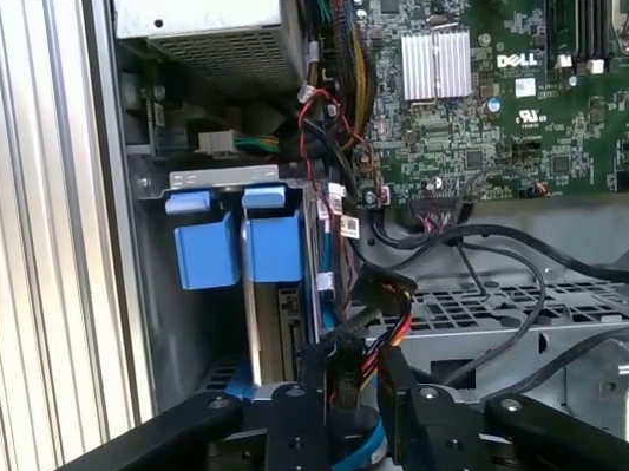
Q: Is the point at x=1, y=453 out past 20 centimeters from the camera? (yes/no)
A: yes
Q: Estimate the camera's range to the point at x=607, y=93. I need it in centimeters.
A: 30.5 centimeters
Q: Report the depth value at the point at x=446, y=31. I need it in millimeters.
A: 297 millimeters
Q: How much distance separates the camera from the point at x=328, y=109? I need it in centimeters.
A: 25.3 centimeters
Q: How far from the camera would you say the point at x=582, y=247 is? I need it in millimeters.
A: 331 millimeters
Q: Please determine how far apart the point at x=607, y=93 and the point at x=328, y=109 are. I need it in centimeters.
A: 19.6 centimeters
